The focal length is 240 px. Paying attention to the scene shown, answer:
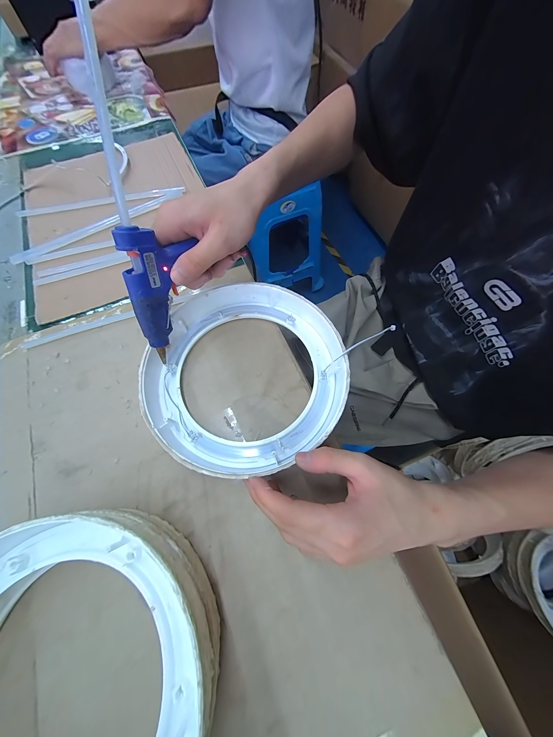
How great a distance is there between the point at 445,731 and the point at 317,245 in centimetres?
125.2

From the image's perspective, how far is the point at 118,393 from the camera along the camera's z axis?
0.276 metres

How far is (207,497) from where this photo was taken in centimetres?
23.7

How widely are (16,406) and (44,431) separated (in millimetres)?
49

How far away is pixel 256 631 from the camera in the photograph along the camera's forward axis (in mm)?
198

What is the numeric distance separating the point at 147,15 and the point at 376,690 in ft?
3.166

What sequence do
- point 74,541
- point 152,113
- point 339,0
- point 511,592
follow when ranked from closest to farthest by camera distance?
point 74,541 → point 152,113 → point 511,592 → point 339,0

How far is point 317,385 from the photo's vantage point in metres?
0.272

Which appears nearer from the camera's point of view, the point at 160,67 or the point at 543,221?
the point at 543,221

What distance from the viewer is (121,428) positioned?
262 mm

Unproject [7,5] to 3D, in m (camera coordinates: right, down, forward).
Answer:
(-0.715, -0.965, 0.636)

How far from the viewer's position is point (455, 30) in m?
0.189

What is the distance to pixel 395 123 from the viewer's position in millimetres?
271

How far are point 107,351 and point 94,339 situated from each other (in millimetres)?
26

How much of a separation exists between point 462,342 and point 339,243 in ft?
4.353

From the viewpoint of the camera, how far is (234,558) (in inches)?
8.48

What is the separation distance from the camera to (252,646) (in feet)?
0.640

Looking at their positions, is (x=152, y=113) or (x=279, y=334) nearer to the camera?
(x=279, y=334)

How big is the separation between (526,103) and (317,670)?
46.7 cm

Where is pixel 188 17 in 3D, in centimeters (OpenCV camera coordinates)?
(-15.7, -62.4, 42.6)

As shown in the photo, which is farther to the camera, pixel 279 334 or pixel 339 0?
pixel 339 0

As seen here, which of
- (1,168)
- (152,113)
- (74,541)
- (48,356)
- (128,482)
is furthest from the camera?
(152,113)

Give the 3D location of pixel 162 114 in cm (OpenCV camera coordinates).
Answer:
(-24.2, -53.8, 50.7)
